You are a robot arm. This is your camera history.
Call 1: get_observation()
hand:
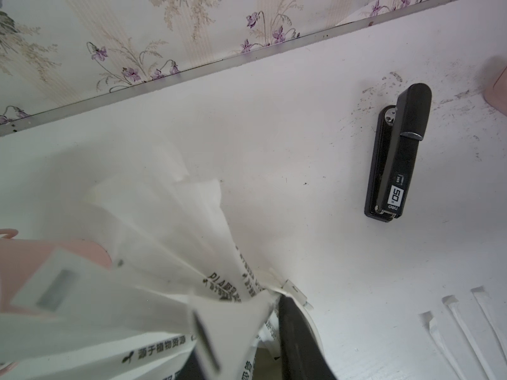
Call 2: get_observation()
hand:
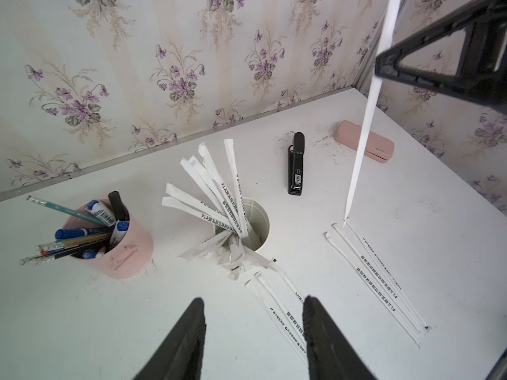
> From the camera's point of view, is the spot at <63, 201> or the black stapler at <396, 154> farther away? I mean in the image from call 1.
Comparing the black stapler at <396, 154> with the spot at <63, 201>, the object at greater depth is the spot at <63, 201>.
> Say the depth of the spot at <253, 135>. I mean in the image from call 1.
The distance from the camera to the spot at <253, 135> comes out to 296 mm.
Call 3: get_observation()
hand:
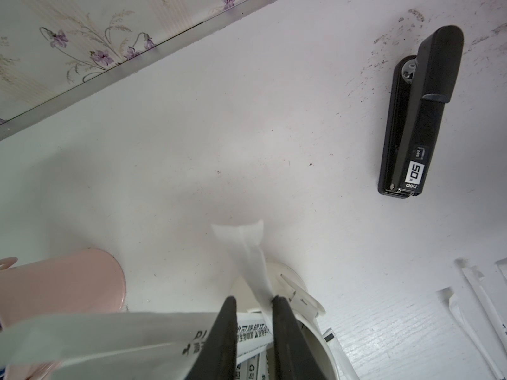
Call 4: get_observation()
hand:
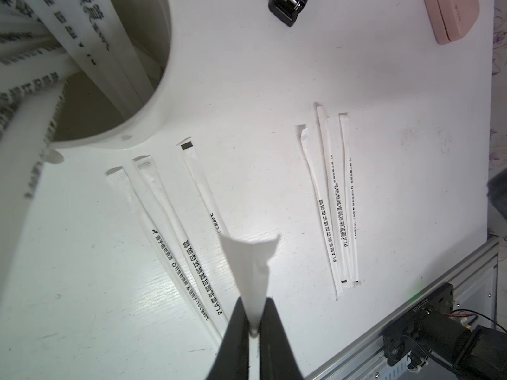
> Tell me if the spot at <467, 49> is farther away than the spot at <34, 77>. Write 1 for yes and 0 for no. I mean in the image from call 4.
1
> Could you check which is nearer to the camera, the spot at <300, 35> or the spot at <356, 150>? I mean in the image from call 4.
Looking at the spot at <300, 35> and the spot at <356, 150>, what sits nearer the lens is the spot at <300, 35>.
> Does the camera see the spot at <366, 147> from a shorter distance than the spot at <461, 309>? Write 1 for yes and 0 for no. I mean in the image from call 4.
1
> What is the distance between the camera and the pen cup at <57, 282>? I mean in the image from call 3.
Measured from the camera, the pen cup at <57, 282> is 194 mm away.
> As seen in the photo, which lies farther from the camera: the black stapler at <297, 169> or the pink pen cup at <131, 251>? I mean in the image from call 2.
Comparing the black stapler at <297, 169> with the pink pen cup at <131, 251>, the object at greater depth is the black stapler.
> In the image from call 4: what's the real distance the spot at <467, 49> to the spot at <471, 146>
The spot at <471, 146> lies at a distance from the spot at <467, 49> of about 167 mm.
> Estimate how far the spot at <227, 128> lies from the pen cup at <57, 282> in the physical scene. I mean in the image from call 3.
Measured point to point, the pen cup at <57, 282> and the spot at <227, 128> are 215 mm apart.
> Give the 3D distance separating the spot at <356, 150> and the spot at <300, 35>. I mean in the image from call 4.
The straight-line distance between the spot at <356, 150> and the spot at <300, 35> is 153 mm.
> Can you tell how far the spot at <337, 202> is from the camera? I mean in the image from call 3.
The camera is separated from the spot at <337, 202> by 242 mm.
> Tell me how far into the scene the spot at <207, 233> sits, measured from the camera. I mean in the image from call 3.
The spot at <207, 233> sits 255 mm from the camera.
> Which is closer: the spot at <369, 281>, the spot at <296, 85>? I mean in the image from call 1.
Measured from the camera, the closer of the spot at <369, 281> and the spot at <296, 85> is the spot at <369, 281>.
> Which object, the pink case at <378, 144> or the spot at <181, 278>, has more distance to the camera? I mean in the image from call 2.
In terms of distance to the camera, between the pink case at <378, 144> and the spot at <181, 278> the larger belongs to the pink case at <378, 144>.
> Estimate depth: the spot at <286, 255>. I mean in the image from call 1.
From where the picture was taken, the spot at <286, 255> is about 257 mm away.
